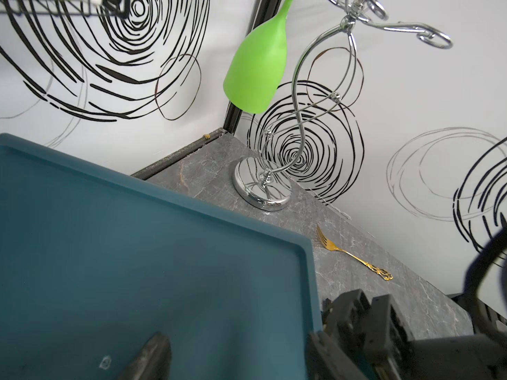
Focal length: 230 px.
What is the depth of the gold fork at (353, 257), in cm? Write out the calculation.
Actual size ≈ 17.5 cm
Edges: (317, 233), (387, 280)
Size in pixels = √((387 - 317)² + (280 - 233)²) = 84 px
Depth = focal length · actual size / size in pixels = 230 · 17.5 / 84 = 47.9 cm
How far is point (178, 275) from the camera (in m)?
0.12
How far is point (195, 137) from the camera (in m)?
0.59
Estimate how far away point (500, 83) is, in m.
0.38
